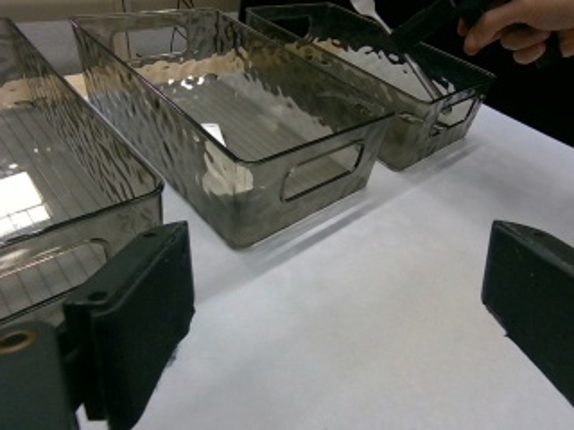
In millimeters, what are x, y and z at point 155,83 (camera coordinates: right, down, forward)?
(-146, -147, 441)

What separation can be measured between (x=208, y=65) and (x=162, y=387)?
1.245ft

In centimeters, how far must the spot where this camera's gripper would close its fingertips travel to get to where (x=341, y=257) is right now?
17.8

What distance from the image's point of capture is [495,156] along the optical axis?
1.439ft

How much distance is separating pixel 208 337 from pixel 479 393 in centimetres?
16.2

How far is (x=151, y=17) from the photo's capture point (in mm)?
398

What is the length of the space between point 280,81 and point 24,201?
0.808ft

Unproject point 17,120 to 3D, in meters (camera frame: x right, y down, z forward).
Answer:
(-0.236, -0.083, 0.352)

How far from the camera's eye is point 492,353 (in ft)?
0.795

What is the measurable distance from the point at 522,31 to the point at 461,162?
13.8 centimetres

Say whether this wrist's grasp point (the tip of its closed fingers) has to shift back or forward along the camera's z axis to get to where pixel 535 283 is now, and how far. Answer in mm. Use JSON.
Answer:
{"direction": "back", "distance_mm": 35}

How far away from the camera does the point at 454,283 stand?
11.15 inches

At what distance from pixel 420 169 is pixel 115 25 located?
1.084ft

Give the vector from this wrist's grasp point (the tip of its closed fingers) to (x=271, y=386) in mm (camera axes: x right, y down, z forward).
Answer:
(-24, 85, 98)

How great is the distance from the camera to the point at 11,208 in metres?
0.276

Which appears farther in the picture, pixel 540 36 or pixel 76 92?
pixel 540 36

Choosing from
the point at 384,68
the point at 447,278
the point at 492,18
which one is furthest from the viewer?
the point at 384,68

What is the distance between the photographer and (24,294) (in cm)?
23.0

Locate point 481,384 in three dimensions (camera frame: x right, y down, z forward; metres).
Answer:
(0.117, 0.102, 0.226)

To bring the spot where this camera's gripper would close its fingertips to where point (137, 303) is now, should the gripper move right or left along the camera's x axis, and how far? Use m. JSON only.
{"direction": "left", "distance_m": 0.042}

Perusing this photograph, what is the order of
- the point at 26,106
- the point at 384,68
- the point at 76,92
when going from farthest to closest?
1. the point at 384,68
2. the point at 26,106
3. the point at 76,92

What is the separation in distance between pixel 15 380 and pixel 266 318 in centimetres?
19.4

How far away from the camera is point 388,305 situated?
10.24 inches

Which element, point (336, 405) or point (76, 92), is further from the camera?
point (76, 92)

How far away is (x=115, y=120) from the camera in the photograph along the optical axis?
359 millimetres

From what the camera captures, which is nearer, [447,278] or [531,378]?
[531,378]

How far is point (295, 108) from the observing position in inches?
15.52
